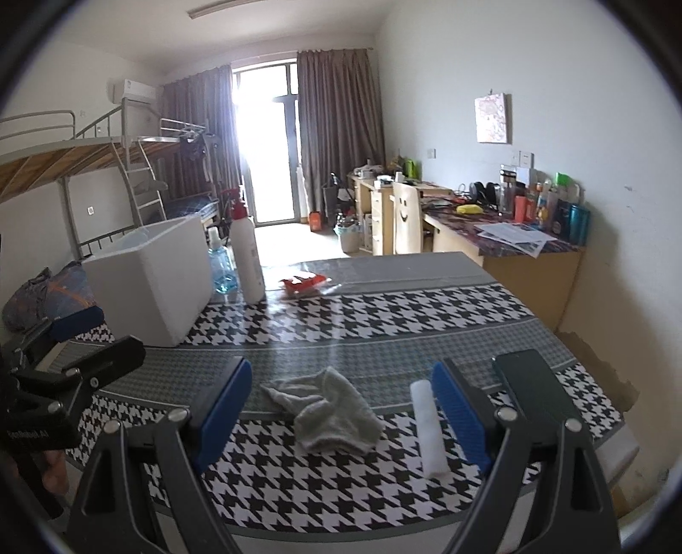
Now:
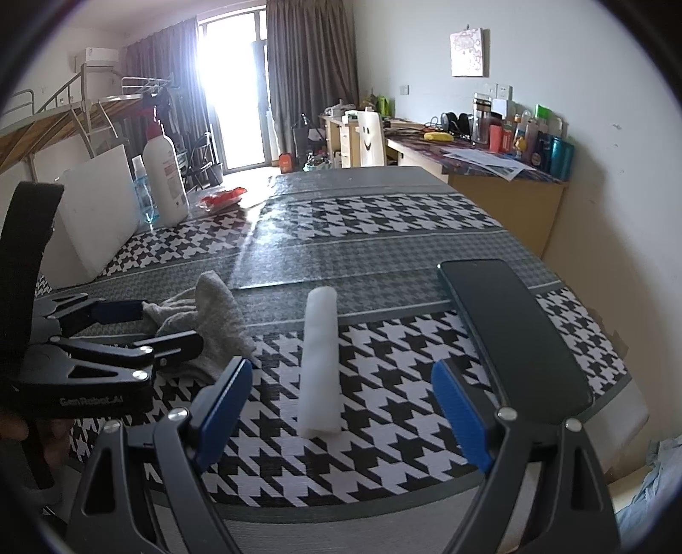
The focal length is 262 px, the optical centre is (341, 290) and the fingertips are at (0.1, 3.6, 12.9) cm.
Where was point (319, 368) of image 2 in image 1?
[431, 437]
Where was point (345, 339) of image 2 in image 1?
[440, 415]
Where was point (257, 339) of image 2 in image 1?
[380, 418]
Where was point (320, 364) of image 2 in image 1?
[432, 434]
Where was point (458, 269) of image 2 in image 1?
[506, 361]
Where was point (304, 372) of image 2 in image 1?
[422, 440]
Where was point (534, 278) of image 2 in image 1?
[556, 358]
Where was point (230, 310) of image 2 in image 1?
[358, 399]
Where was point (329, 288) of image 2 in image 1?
[425, 381]
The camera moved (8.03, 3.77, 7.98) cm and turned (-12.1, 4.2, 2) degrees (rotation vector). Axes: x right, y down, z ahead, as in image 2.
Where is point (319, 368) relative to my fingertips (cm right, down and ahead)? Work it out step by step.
In image 1: (431, 437)
Lens distortion: too large to triangulate
Depth by eye ~ 14.4 cm
Right of the camera = (x - centre x) * depth / focal length = (319 - 341) * 14.4 / 262 = -1.2 cm
Down from the camera = (y - centre y) * depth / focal length = (368 - 290) * 14.4 / 262 = 4.3 cm
From the fingertips = (right, down, depth) - fingertips = (-1.2, 4.3, 14.4) - (0.1, 3.6, 12.9) = (-1.3, 0.7, 1.5) cm
Between the fingers? maybe
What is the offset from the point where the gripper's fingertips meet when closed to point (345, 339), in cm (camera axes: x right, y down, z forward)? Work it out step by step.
In image 1: (440, 415)
Lens distortion: too large to triangulate
Depth by eye ~ 17.1 cm
Right of the camera = (x - centre x) * depth / focal length = (345 - 341) * 17.1 / 262 = 0.3 cm
Down from the camera = (y - centre y) * depth / focal length = (339 - 290) * 17.1 / 262 = 3.2 cm
From the fingertips = (right, down, depth) - fingertips = (0.3, 3.2, 17.1) - (0.1, 3.6, 12.9) = (0.2, -0.4, 4.2) cm
Between the fingers? no
